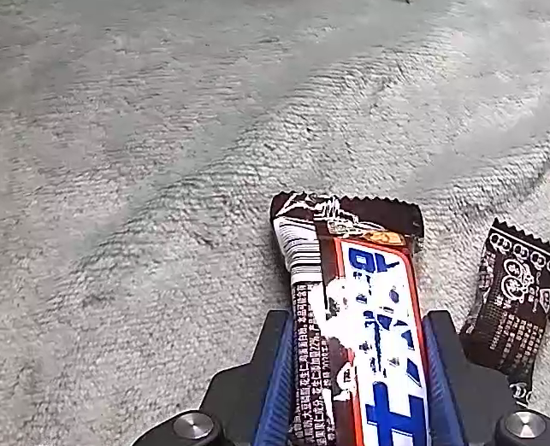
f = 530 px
<question>distance from camera to the chocolate bar at [361, 349]? Report lengths in cm. No need to be exact.</question>
<answer>about 11 cm</answer>
<question>What is the distance between the camera and pixel [164, 200]? Report lengths in cm. No need to be exact.</question>
<answer>about 15 cm</answer>
<question>Camera-to-pixel [124, 151] range? Report lengths in cm. No need to be exact.</question>
<answer>about 15 cm</answer>
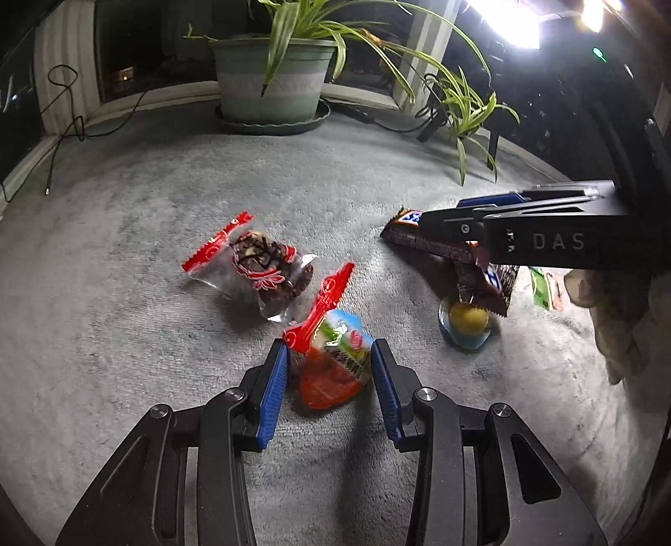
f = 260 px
<question>distance from camera to pixel [393, 84]? Report lengths in cm. No need to be exact.</question>
<answer>about 36 cm</answer>
<question>What is the distance between the camera and the orange jelly cup at [336, 363]? Report lengths in cm. No need to be exact.</question>
<answer>about 11 cm</answer>
<question>Camera-to-pixel [387, 367] range? Report lengths in cm. No need to be exact.</question>
<answer>about 9 cm</answer>
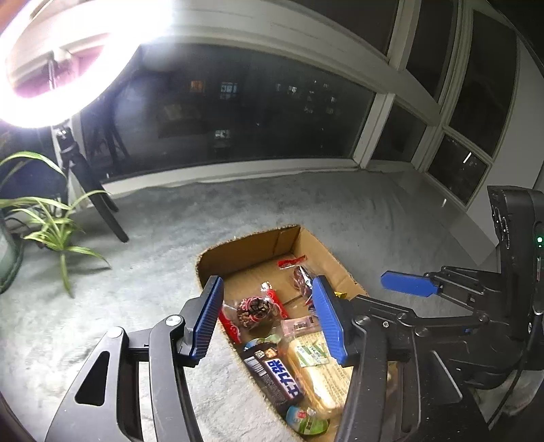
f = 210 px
<question>distance from camera to pixel [386, 193]? Report lengths in cm. No need to be exact.</question>
<answer>about 64 cm</answer>
<question>What is the distance between the camera and the box at [238, 248]? Report lengths in cm. No need to be exact.</question>
<answer>about 27 cm</answer>
<question>Camera-to-pixel [316, 129] range? Report lengths in cm. No need to be exact.</question>
<answer>about 56 cm</answer>
